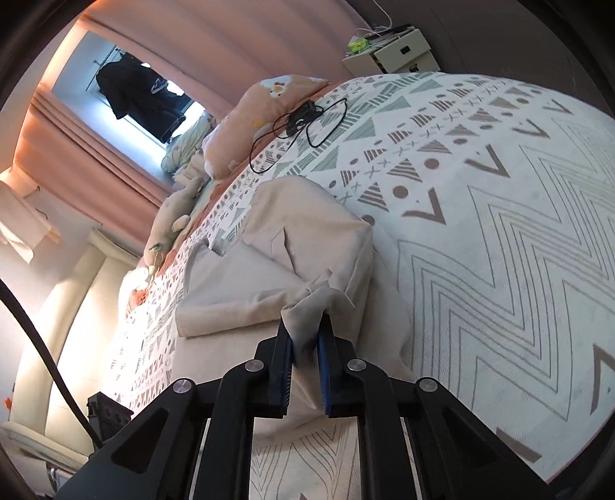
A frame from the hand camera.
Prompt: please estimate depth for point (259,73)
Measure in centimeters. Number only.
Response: 105.4

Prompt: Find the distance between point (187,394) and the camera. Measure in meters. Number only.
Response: 0.064

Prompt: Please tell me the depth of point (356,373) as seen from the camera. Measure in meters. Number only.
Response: 0.074

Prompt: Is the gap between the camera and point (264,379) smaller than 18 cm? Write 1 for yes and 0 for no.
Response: 1

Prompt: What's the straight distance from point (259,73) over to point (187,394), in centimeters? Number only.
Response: 149.0

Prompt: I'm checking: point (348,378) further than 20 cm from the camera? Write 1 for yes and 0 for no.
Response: 0

